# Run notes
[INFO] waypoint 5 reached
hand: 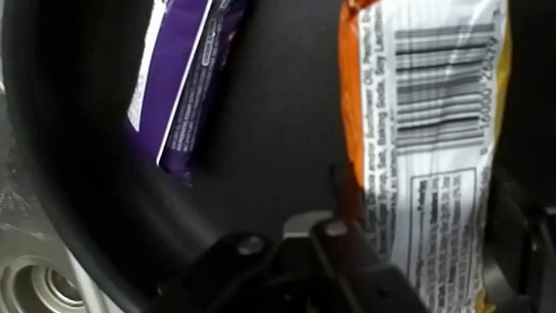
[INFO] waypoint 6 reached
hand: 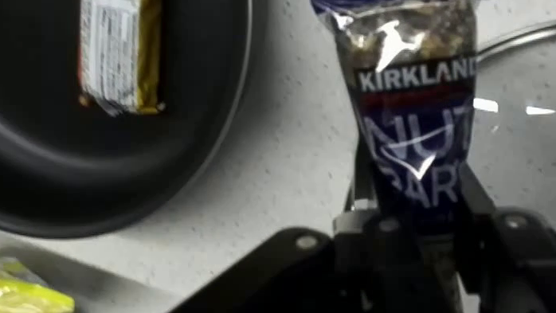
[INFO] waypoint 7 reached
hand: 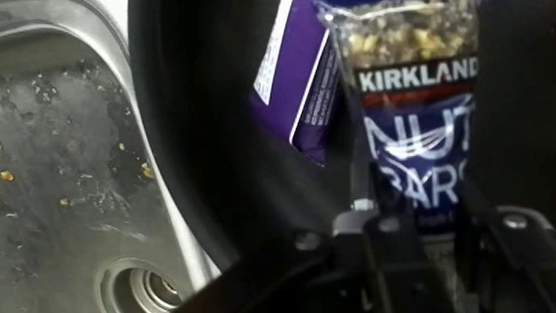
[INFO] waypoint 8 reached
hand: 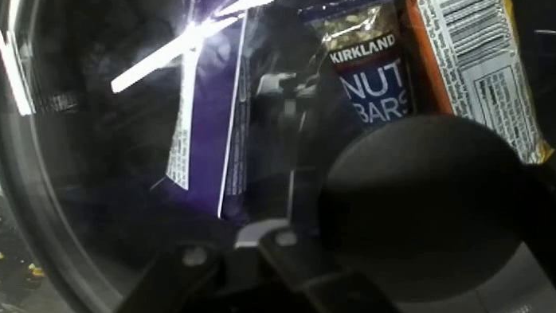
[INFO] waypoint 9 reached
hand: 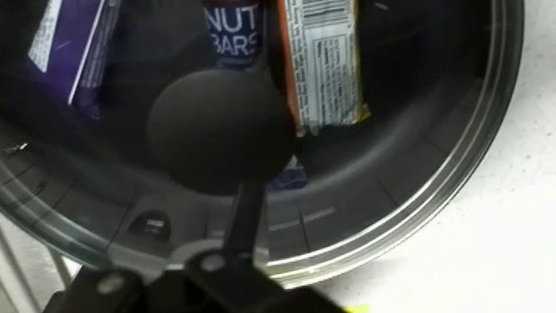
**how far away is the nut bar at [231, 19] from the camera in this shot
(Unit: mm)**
~293 millimetres

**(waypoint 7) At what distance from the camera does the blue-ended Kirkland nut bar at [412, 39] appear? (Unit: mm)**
~128 millimetres

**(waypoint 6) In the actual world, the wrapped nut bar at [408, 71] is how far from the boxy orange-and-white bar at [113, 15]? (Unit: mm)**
~227 millimetres

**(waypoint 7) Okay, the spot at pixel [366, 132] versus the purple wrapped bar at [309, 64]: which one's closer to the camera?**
the spot at pixel [366, 132]

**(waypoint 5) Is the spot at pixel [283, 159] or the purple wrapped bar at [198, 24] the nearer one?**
the purple wrapped bar at [198, 24]

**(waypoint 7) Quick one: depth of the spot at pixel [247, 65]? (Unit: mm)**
~261 millimetres

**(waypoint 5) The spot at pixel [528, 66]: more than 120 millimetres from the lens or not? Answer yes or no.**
yes

